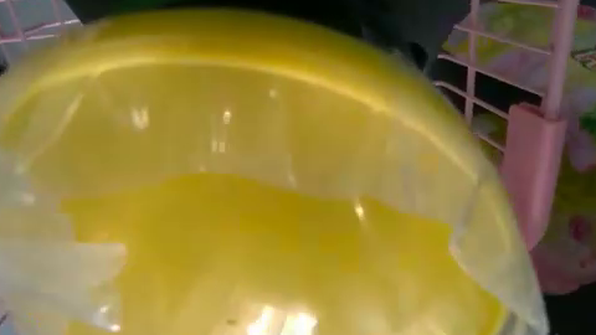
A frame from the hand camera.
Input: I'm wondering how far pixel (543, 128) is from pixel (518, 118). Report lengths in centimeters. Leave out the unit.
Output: 1.5
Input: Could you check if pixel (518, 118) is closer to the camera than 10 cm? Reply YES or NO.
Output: NO
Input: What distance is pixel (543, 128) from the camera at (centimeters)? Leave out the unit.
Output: 19.0
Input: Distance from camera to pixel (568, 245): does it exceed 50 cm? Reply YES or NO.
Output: NO
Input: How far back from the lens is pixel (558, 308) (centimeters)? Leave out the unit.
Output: 26.8
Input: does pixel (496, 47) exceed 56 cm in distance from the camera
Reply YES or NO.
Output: NO
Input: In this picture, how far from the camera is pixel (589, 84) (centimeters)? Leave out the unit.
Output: 24.9
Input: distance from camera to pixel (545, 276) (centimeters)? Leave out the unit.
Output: 28.4
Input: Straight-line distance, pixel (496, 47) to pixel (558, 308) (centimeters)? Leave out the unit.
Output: 19.8
